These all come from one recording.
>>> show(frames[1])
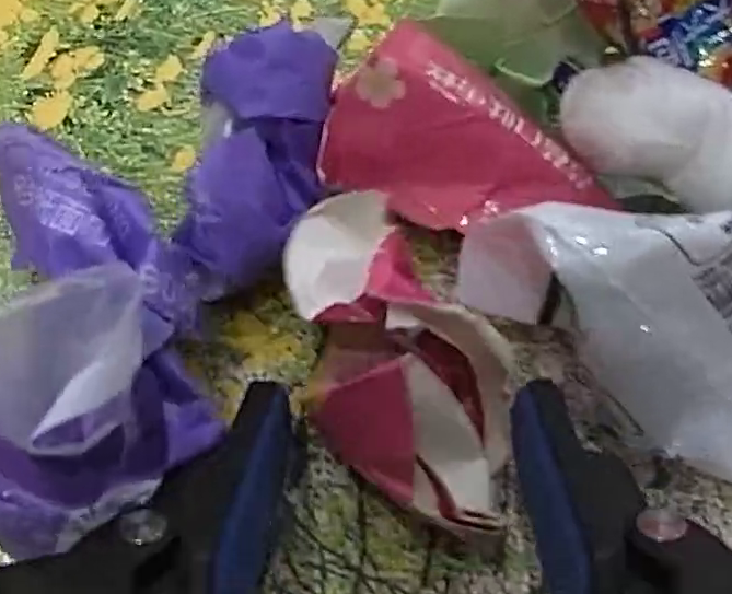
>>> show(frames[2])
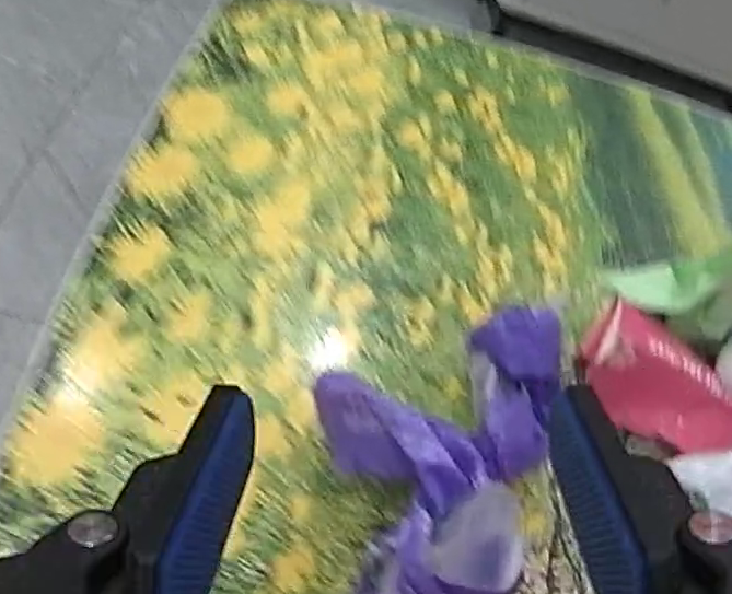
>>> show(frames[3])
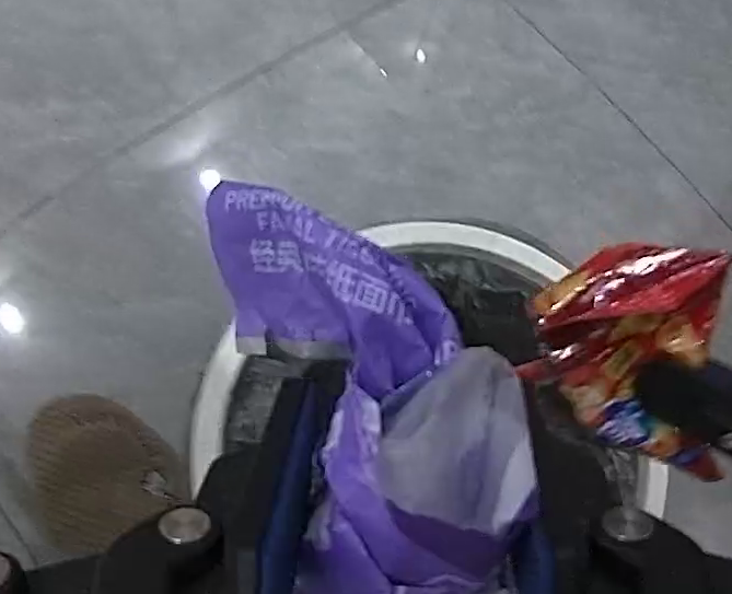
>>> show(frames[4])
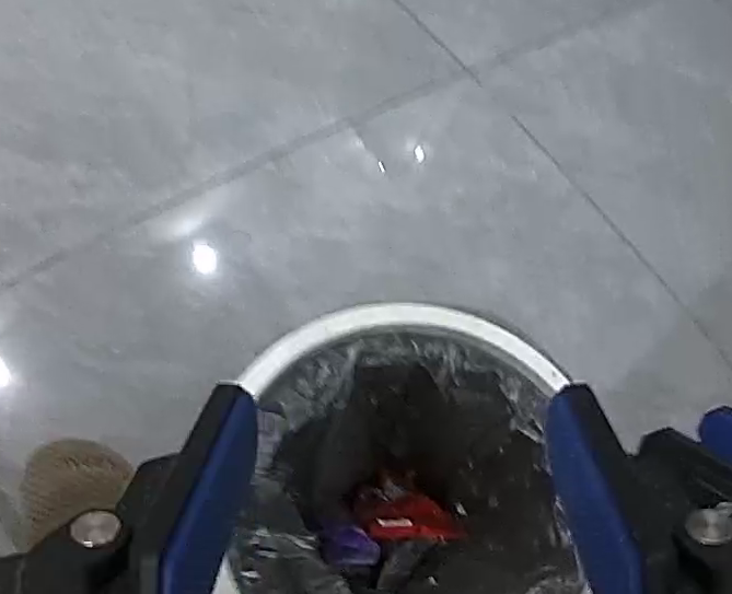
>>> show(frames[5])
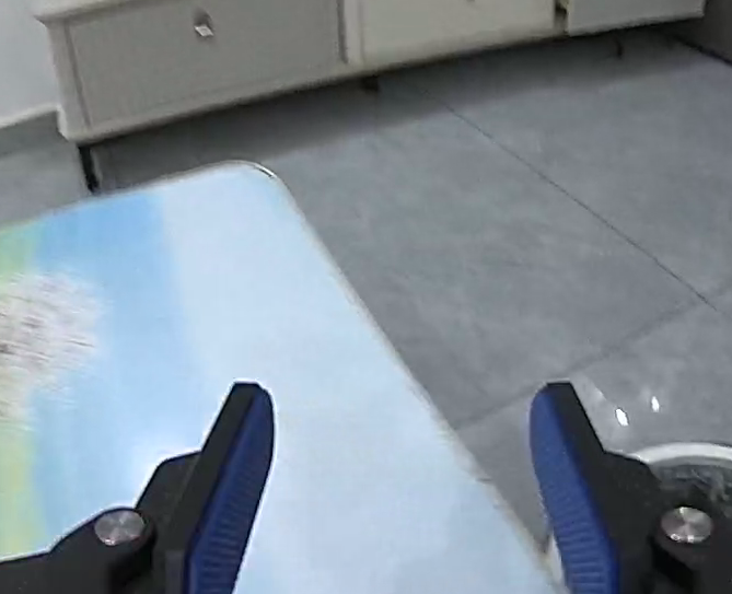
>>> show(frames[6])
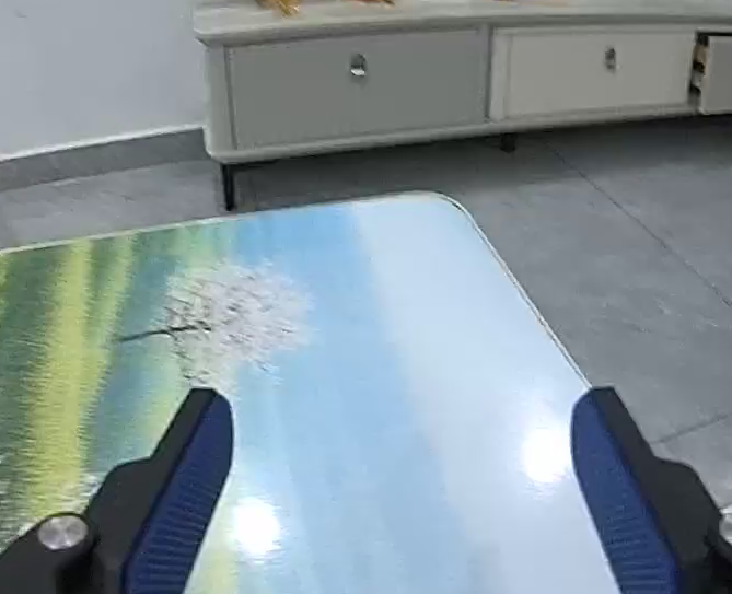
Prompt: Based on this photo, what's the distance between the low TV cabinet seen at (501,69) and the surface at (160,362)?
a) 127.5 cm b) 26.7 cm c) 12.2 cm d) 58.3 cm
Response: a) 127.5 cm

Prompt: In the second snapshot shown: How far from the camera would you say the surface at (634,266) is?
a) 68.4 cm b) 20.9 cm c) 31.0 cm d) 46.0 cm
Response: c) 31.0 cm

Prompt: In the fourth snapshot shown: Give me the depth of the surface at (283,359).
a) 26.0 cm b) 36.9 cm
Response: b) 36.9 cm

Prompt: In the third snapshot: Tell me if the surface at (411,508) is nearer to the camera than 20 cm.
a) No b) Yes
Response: b) Yes

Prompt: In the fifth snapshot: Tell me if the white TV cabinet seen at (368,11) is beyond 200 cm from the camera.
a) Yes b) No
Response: b) No

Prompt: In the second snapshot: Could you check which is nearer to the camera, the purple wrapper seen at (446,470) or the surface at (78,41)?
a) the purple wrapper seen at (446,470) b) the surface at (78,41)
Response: a) the purple wrapper seen at (446,470)

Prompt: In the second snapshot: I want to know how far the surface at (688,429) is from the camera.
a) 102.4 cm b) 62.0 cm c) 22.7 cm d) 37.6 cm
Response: c) 22.7 cm

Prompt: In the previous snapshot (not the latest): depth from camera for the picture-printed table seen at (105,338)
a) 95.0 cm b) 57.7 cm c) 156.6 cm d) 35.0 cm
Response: d) 35.0 cm

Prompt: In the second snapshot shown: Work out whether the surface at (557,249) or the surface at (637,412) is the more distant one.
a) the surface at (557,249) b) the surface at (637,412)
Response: a) the surface at (557,249)

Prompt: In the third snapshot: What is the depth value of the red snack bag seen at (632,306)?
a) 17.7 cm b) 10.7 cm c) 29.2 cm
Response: a) 17.7 cm

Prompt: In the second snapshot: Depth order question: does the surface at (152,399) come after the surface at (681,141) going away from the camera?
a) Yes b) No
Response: b) No

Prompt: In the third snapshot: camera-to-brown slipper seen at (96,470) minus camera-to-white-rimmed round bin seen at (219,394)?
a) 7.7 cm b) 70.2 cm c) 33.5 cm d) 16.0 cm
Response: d) 16.0 cm

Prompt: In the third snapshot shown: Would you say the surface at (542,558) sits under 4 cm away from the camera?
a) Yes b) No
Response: b) No

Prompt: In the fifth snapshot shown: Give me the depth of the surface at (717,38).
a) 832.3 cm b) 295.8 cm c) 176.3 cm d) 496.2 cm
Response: c) 176.3 cm

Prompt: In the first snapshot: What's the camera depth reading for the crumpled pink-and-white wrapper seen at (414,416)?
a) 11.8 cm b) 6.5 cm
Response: a) 11.8 cm

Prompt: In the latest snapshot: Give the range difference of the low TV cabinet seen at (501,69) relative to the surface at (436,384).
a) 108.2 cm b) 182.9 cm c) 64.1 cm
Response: a) 108.2 cm

